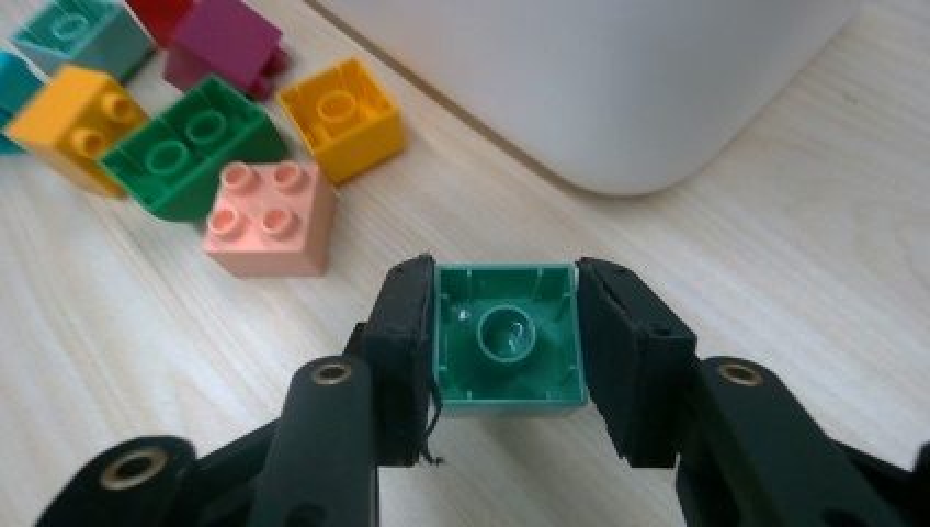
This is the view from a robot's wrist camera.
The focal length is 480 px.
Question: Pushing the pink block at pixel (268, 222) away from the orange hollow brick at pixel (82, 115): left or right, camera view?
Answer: right

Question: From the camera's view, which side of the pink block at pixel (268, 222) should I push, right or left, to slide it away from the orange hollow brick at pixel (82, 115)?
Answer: left

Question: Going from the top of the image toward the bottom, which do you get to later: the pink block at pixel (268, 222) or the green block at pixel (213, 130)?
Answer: the pink block

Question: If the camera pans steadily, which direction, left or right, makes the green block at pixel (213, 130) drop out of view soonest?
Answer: right

